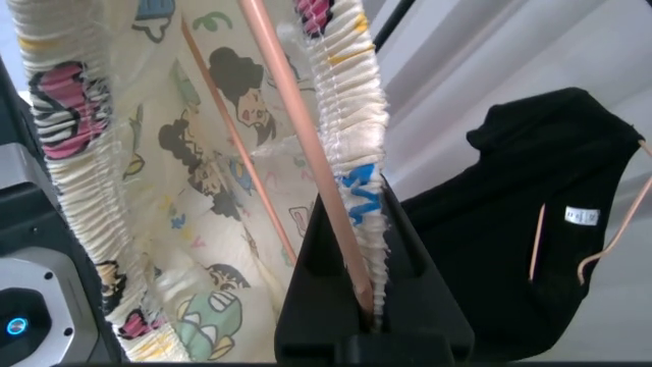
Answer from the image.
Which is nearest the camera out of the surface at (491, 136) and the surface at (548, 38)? The surface at (491, 136)
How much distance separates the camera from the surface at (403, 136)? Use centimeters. About 123.2cm
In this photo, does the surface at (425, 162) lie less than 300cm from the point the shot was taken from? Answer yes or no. Yes
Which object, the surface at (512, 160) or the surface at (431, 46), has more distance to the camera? The surface at (431, 46)
